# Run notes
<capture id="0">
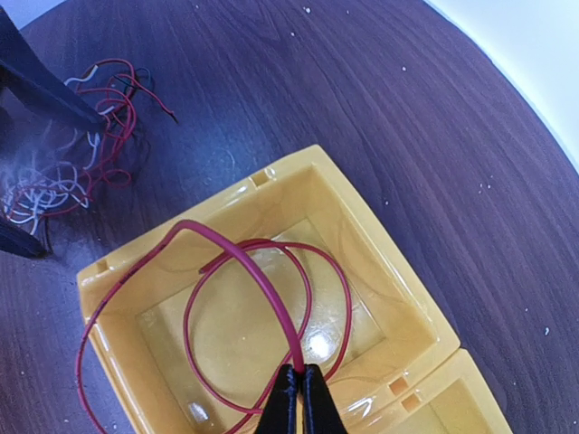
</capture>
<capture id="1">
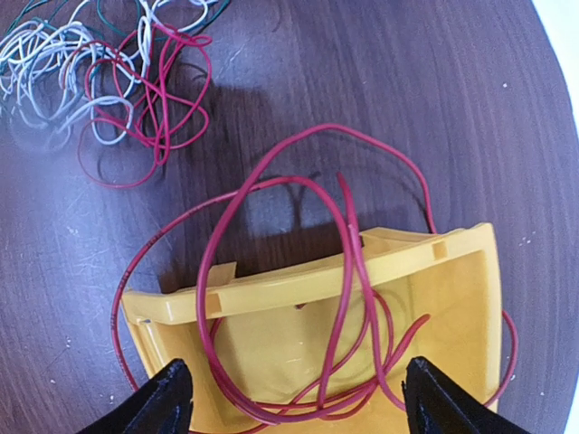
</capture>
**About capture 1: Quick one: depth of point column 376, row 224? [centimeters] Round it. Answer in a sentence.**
The photo places point column 376, row 224 at a depth of 19 cm.

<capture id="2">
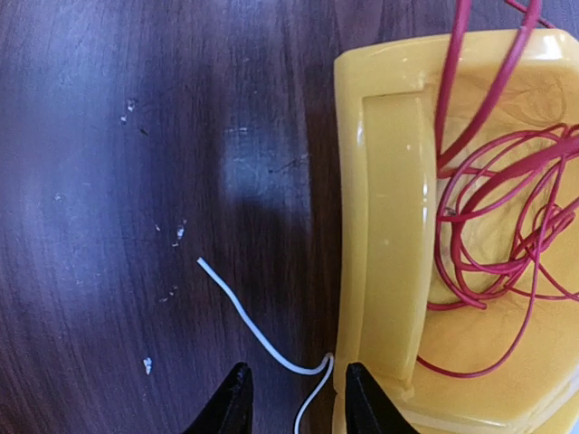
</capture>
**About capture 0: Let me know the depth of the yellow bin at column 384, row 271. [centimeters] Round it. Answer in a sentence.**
The yellow bin at column 384, row 271 lies at roughly 13 cm from the camera.

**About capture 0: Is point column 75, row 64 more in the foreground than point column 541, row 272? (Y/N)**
N

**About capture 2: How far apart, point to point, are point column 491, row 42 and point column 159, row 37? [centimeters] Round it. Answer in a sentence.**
Measured in 3D, the distance from point column 491, row 42 to point column 159, row 37 is 11 cm.

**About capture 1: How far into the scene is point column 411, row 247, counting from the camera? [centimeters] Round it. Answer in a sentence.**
From where the picture was taken, point column 411, row 247 is about 11 cm away.

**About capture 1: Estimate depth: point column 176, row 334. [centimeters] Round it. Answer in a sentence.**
The range from the camera to point column 176, row 334 is 14 cm.

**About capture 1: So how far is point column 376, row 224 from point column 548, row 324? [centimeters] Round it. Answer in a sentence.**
Going straight from point column 376, row 224 to point column 548, row 324 covers 24 cm.

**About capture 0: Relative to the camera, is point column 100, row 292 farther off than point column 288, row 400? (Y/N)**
Y

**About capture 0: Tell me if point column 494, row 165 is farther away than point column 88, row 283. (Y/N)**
Y

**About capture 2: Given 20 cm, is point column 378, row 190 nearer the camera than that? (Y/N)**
Y

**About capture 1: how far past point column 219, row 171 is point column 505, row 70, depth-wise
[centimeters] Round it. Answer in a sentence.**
The depth offset of point column 505, row 70 relative to point column 219, row 171 is 4 cm.

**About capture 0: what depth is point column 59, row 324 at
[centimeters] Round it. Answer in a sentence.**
The range from the camera to point column 59, row 324 is 19 cm.

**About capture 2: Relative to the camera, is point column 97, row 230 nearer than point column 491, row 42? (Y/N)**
N

